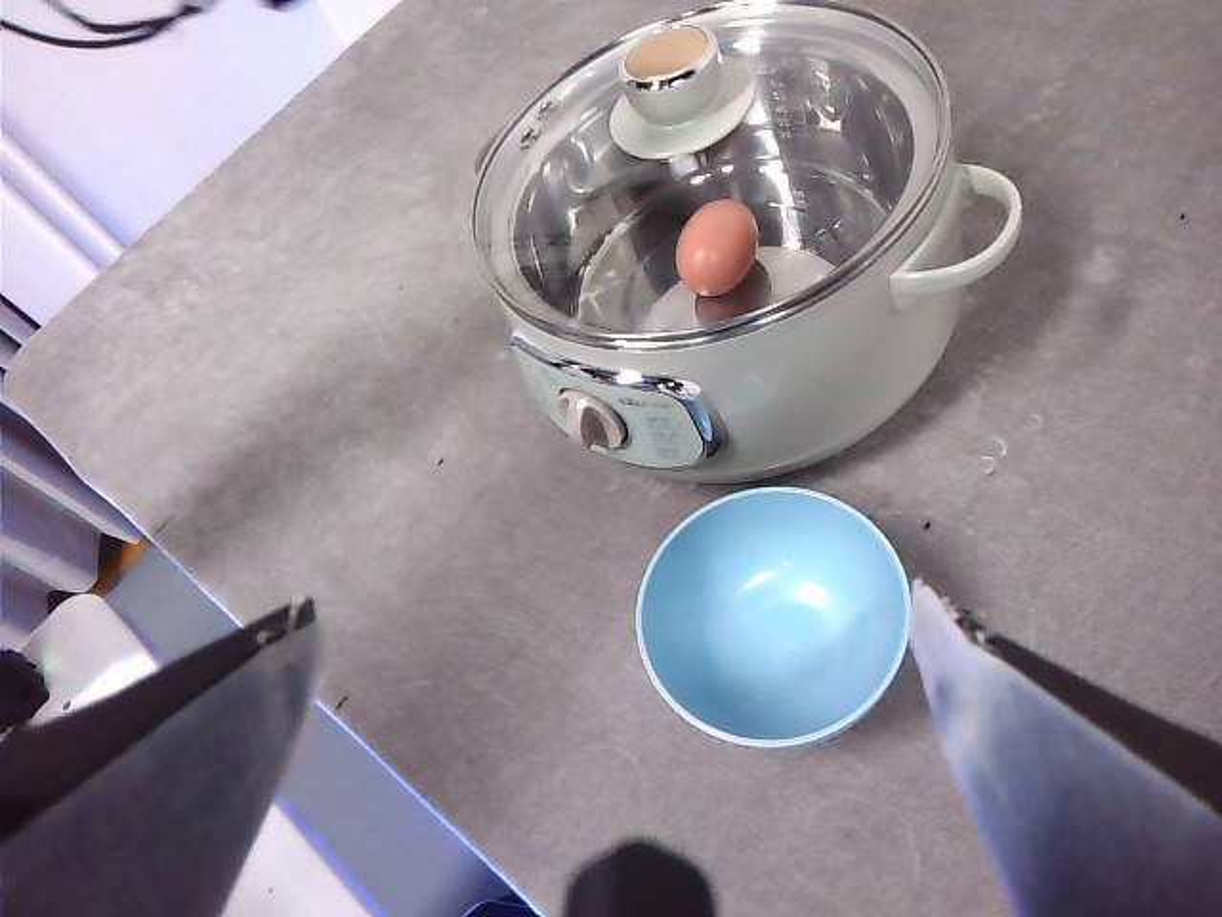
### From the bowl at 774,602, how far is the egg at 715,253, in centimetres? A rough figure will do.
Approximately 19 cm.

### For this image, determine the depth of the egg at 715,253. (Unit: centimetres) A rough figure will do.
Approximately 46 cm.

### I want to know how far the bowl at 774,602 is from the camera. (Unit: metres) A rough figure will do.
Approximately 0.43 m.

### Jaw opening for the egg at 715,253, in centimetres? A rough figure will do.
Approximately 4 cm.

